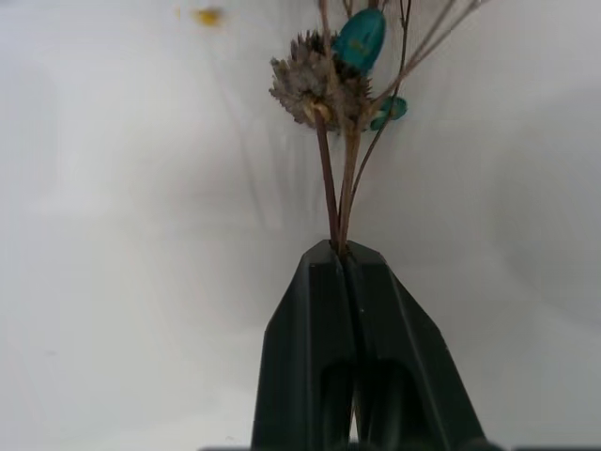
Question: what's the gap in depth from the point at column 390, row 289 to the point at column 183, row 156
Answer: 4.9 centimeters

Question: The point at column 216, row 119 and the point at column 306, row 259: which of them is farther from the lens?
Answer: The point at column 216, row 119

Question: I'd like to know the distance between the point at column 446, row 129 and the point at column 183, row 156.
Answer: 8.4 centimeters

